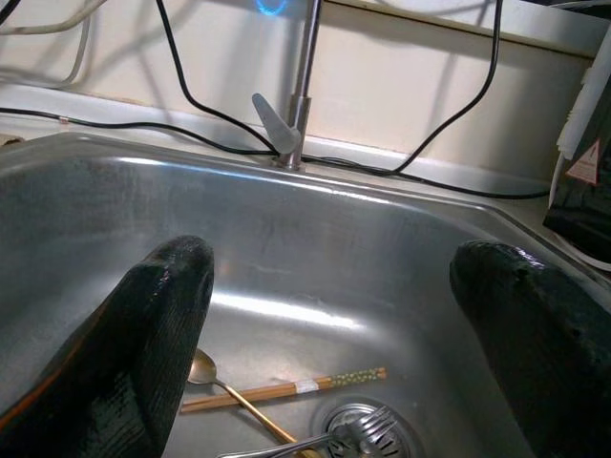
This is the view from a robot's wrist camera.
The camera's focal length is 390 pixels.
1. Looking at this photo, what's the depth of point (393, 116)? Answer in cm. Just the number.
54.3
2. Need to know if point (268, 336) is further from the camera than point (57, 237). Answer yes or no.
yes
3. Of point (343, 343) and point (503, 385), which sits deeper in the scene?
point (343, 343)
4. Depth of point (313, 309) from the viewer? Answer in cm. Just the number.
50.5
